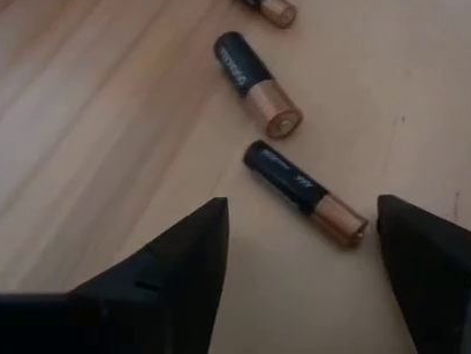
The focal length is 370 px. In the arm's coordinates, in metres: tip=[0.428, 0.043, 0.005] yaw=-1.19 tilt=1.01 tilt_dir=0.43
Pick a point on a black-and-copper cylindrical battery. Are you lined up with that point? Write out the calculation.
Black-and-copper cylindrical battery: pixel (304, 191)
Where the gripper would land if it went straight down: (298, 214)
Offset right in the picture ≈ 0.003 m
Offset up in the picture ≈ 0.004 m
Picture right, in the arm's axes = (cos(yaw), sin(yaw)) = (cos(-1.19), sin(-1.19)) = (0.372, -0.928)
Picture up, in the arm's axes = (-sin(yaw), cos(yaw)) = (0.928, 0.372)
Move = offset right × picture right + offset up × picture up = 0.003 × (0.372, -0.928) + 0.004 × (0.928, 0.372) = (0.005, -0.001) m
Target = tip + move = (0.428, 0.043) + (0.005, -0.001) = (0.433, 0.042) m
Distance to move = √(0.005² + (-0.001)²) = 0.005 m
Lined up (within 0.02 m)? 0.005 < 0.02, so yes
